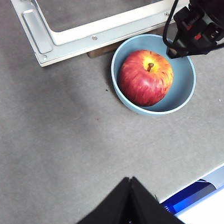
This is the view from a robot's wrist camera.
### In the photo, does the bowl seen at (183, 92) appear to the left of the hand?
No

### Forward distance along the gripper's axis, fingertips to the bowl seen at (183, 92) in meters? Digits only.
0.240

